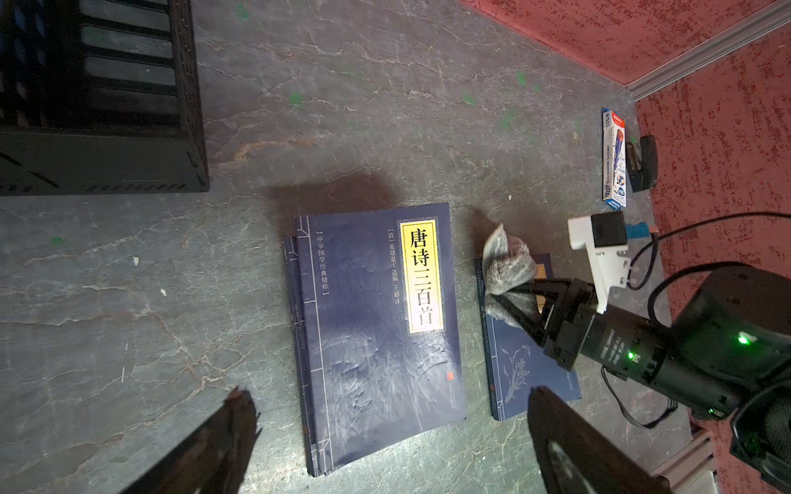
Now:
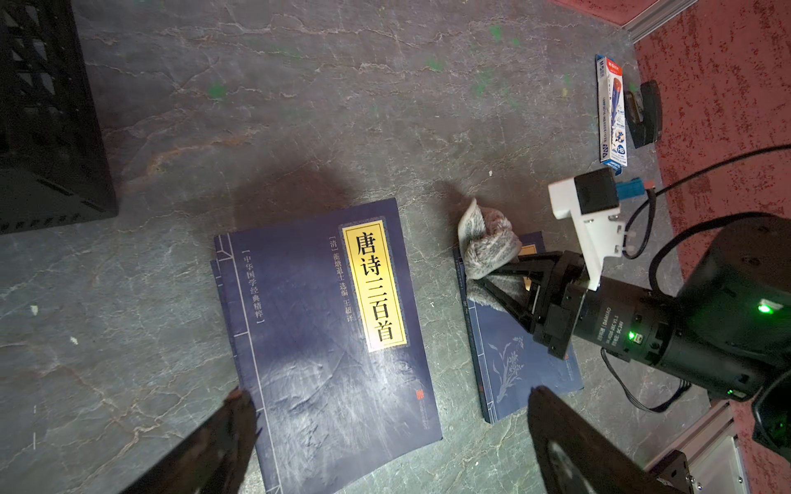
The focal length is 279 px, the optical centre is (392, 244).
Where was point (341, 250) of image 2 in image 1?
[397, 242]
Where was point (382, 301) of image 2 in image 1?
[426, 290]
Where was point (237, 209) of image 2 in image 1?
[302, 199]
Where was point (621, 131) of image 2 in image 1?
[621, 175]
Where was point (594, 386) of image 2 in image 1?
[589, 402]
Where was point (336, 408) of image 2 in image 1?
[380, 378]
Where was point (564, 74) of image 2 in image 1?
[575, 120]
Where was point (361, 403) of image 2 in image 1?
[400, 377]
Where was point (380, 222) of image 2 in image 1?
[432, 221]
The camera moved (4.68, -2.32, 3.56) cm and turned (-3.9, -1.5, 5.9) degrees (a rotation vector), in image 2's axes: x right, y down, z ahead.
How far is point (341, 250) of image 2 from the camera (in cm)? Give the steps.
Match in image 1: (397, 242)
Lens distortion: small
With the camera's turn undone = (397, 242) rotated by (3.9, 1.5, -5.9) degrees = (403, 222)
Parallax in x = 403 - 341 = 62 px
Pixels from centre = 403 - 392 = 11 px
Depth = (focal length * move right - pixels from centre * move ahead) / parallax = (279 * 4.68 - 11 * 3.56) / 62 = (1305.72 - 39.16) / 62 = 1266.56 / 62 = 20.4 cm
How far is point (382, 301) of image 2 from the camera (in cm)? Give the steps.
Match in image 1: (426, 290)
Lens distortion: small
With the camera's turn undone = (426, 290) rotated by (3.9, 1.5, -5.9) degrees = (437, 267)
Parallax in x = 437 - 382 = 55 px
Pixels from centre = 437 - 392 = 45 px
Depth = (focal length * move right - pixels from centre * move ahead) / parallax = (279 * 4.68 - 45 * 3.56) / 55 = (1305.72 - 160.2) / 55 = 1145.52 / 55 = 20.8 cm
